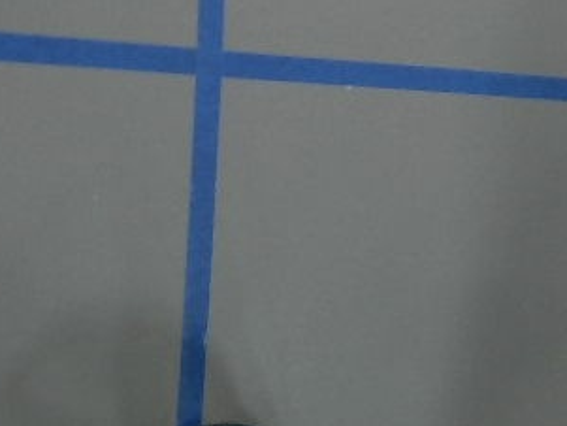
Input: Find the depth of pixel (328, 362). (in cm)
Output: 35.3 cm.
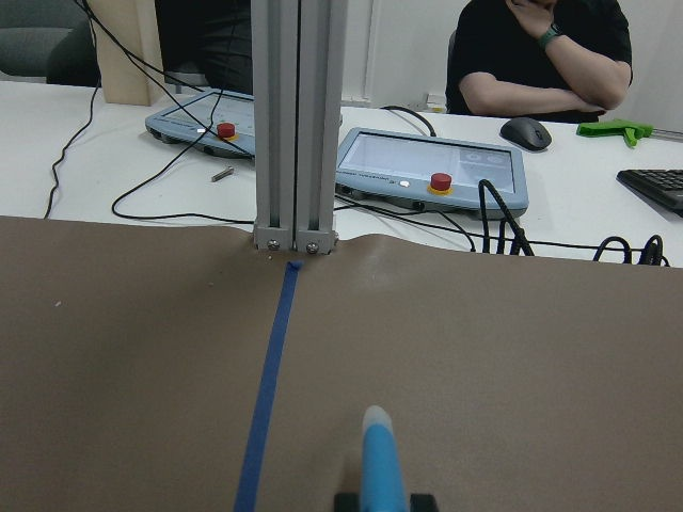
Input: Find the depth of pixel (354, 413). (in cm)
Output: 29.5 cm.
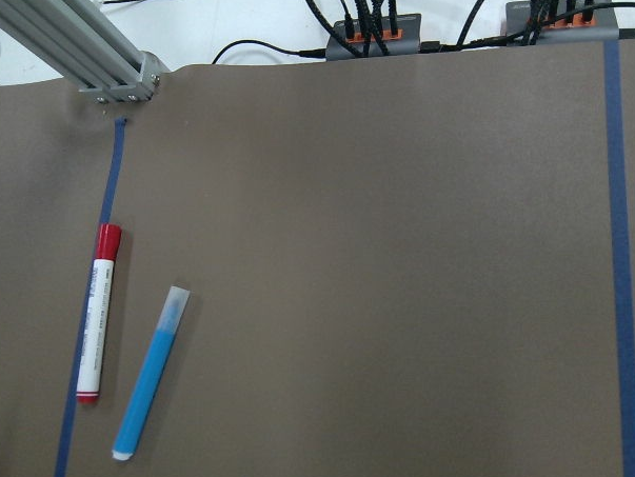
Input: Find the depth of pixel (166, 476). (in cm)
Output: 35.6 cm.
